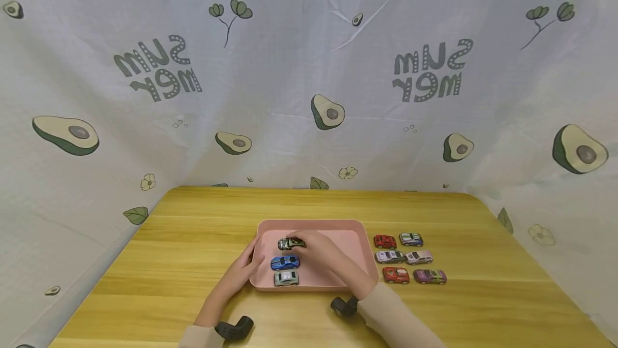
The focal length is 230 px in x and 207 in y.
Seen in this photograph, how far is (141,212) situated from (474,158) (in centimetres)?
93.5

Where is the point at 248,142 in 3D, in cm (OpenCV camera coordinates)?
(-14.5, -9.8, 64.2)

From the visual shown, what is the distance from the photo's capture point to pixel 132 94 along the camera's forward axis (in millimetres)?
476

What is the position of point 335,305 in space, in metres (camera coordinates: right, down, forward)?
(0.068, 0.274, 0.423)

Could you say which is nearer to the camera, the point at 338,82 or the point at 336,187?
the point at 338,82

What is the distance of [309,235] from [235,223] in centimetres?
24.2

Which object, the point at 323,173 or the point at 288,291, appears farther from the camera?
the point at 323,173

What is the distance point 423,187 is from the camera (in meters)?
0.71

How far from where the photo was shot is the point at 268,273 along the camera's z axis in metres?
0.50

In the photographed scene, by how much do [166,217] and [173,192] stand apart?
3.93 inches

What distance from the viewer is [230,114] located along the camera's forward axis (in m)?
0.56

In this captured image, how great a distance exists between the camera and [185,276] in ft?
1.61

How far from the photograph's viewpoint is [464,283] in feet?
1.56

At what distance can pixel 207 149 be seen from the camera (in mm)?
630

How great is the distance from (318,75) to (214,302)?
55.4 cm

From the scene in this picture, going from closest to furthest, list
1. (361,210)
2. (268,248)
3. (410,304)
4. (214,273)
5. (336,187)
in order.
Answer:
(410,304), (214,273), (268,248), (361,210), (336,187)

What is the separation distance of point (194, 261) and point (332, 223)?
13.61 inches

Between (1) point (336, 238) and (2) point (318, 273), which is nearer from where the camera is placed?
(2) point (318, 273)

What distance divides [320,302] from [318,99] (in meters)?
0.49

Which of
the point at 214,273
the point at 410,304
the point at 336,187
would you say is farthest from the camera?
the point at 336,187

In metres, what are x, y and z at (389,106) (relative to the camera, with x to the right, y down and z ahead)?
(0.220, -0.183, 0.551)

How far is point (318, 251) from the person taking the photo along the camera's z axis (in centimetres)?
44.2

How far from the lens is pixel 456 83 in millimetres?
505
